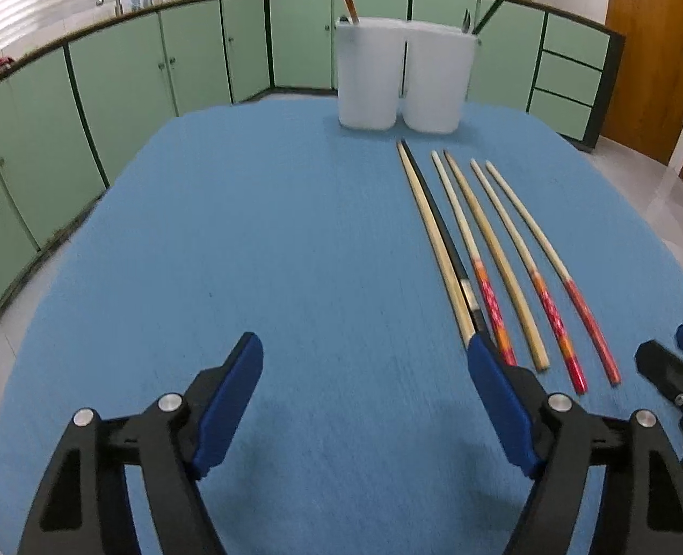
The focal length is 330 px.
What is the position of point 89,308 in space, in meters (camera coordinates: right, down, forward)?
(-0.179, 0.026, 0.183)

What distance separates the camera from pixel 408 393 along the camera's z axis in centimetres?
14.7

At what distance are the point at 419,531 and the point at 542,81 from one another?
1.96 metres

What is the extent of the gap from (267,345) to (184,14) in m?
1.76

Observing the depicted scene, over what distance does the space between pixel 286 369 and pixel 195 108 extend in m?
1.78

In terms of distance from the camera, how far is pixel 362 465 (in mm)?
125

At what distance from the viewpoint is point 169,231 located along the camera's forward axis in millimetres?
235

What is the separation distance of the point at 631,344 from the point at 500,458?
12.3 centimetres

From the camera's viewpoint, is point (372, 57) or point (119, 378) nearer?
point (119, 378)

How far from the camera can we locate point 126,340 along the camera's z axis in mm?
168

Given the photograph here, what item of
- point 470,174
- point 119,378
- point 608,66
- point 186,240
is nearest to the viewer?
point 119,378

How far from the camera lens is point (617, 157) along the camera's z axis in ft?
4.85

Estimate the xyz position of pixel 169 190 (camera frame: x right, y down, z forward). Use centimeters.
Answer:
(-16.5, -7.9, 27.6)

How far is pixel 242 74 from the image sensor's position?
5.576ft

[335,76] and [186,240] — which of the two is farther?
[335,76]

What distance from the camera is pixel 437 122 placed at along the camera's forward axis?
0.33 metres

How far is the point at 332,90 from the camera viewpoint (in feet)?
6.23

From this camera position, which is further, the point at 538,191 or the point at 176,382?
the point at 538,191

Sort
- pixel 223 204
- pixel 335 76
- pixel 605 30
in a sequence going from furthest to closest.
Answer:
pixel 335 76
pixel 605 30
pixel 223 204

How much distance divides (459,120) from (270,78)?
2121mm

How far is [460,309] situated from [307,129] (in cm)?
27.7

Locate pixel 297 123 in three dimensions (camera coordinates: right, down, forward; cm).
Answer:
(-5.5, -18.2, 36.2)

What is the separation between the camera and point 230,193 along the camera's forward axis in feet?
0.87
